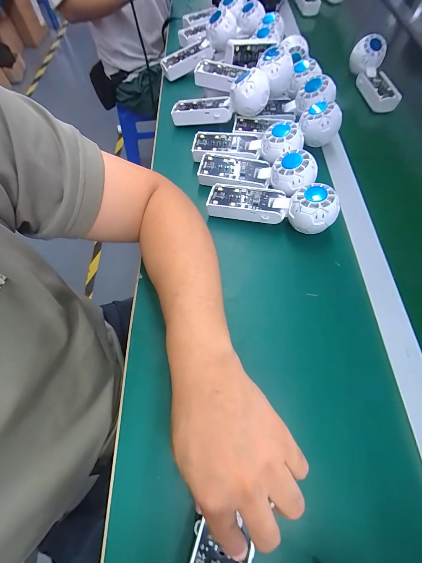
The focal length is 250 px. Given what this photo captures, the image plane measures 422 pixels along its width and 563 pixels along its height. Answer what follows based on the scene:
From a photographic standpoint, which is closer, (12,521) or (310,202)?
(12,521)

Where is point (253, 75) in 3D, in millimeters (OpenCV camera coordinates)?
(65, -317, 377)

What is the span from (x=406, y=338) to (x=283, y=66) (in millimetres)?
448

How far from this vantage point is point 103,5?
73.0 centimetres

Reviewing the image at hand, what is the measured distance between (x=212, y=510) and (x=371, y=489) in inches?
7.17

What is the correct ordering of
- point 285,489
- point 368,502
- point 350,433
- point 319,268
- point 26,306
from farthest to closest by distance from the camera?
1. point 319,268
2. point 350,433
3. point 368,502
4. point 26,306
5. point 285,489

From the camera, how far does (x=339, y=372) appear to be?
0.302 m

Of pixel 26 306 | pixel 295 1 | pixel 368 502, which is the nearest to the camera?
pixel 26 306

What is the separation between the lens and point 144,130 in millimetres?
1148

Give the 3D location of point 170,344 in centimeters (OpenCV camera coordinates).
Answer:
(-3.5, 5.4, 21.2)

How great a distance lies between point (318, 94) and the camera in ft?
1.318

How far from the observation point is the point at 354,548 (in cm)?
20.8

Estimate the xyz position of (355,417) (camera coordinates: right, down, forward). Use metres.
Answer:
(0.163, 0.153, 0.277)

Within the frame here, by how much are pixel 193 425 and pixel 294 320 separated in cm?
21.3

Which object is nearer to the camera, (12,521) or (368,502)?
(12,521)

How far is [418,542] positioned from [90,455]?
0.350 m

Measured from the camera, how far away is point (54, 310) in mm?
232

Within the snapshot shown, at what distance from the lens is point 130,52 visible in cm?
80.7

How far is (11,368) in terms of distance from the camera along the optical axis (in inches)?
7.97

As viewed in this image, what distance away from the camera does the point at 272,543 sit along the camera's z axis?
0.164m

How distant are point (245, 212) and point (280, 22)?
523 mm

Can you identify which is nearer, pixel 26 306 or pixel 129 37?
pixel 26 306

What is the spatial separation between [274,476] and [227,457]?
0.039 m
